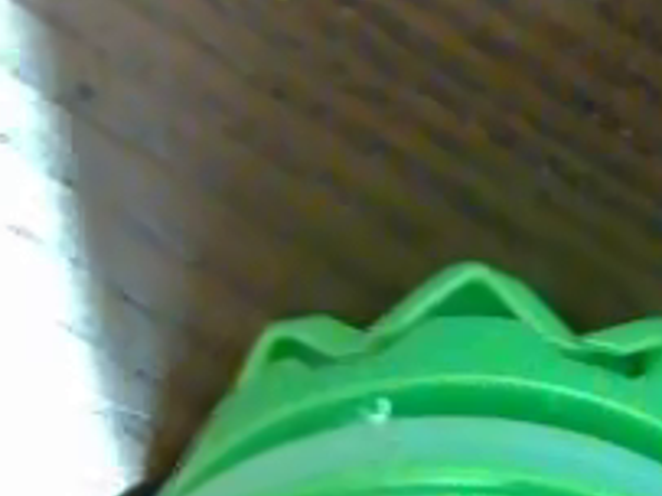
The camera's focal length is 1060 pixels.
Prompt: Depth estimate for the surface at (229,226), please. No need to be exact.
Response: Approx. 0.09 m.

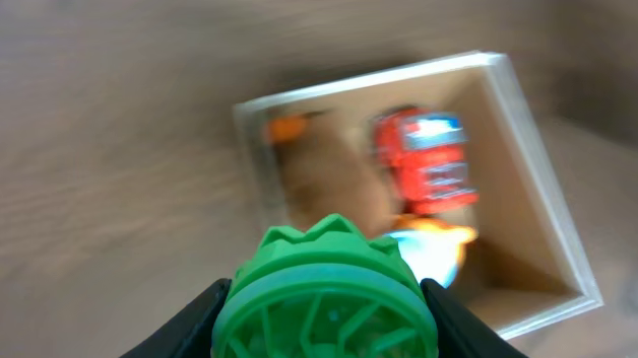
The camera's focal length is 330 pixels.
Prompt: Depth estimate for the surface at (560,153), please. No need to be exact.
Response: Approx. 0.35 m.

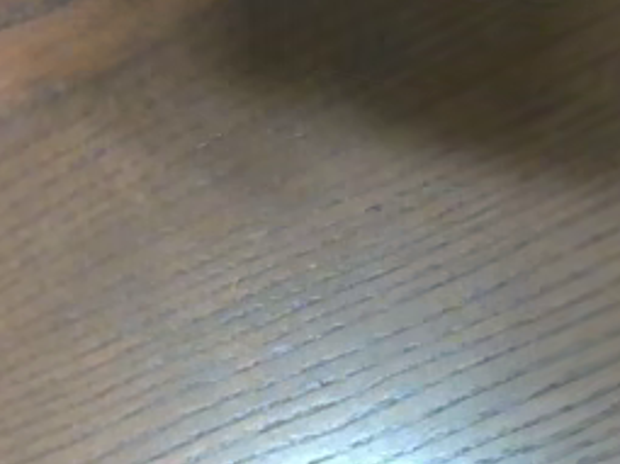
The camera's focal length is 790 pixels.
Prompt: Depth estimate for the surface at (127,338), please. No need to be exact.
Response: Approx. 0.19 m.

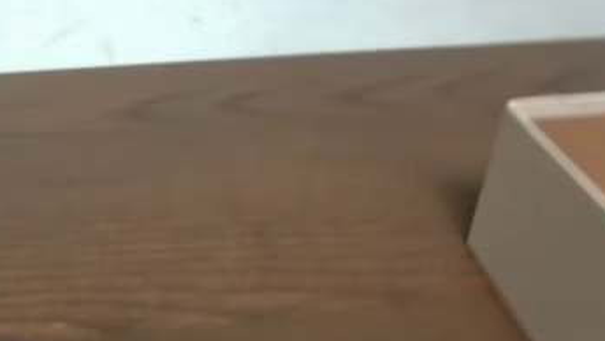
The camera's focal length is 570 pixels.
Prompt: Depth estimate for the surface at (498,275), please. No need to be exact.
Response: Approx. 0.33 m.

